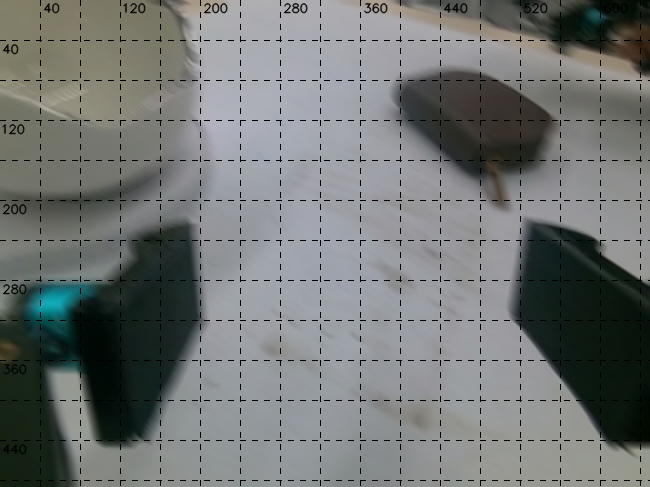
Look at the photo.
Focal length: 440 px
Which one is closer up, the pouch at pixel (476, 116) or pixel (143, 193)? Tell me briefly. Should be pixel (143, 193).
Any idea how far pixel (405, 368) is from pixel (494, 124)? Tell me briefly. Roughly 20 cm in a straight line.
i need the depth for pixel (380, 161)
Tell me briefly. Depth: 31 cm.
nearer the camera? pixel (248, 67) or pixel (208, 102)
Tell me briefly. Should be pixel (208, 102).
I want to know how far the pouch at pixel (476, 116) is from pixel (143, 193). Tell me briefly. Just about 23 cm.
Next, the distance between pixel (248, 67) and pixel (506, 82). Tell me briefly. 25 cm
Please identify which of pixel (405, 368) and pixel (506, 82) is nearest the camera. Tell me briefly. pixel (405, 368)
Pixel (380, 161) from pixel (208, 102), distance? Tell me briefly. About 14 cm.
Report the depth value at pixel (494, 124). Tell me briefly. 31 cm or so.
